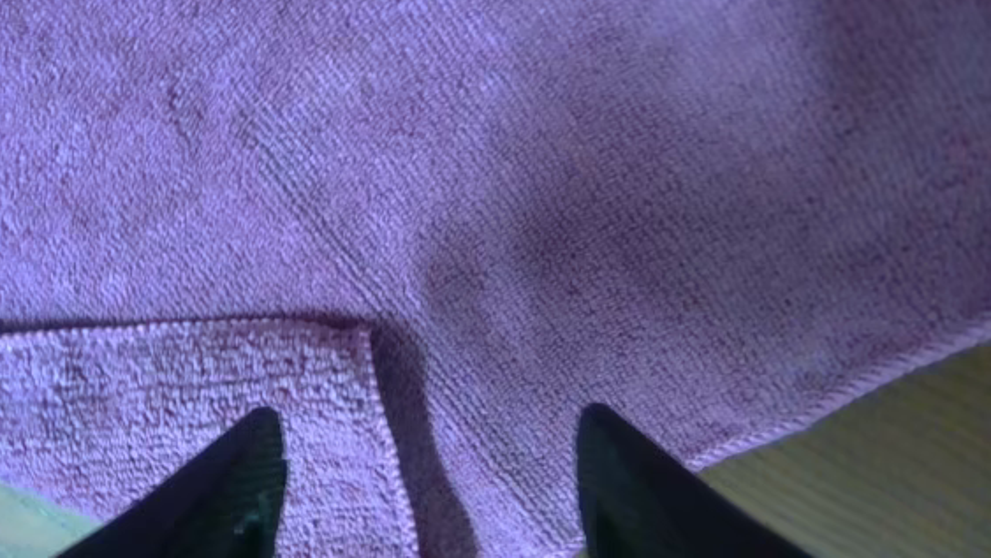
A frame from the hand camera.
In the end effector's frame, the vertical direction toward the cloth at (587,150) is up.
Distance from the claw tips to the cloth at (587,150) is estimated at 7.2 centimeters.
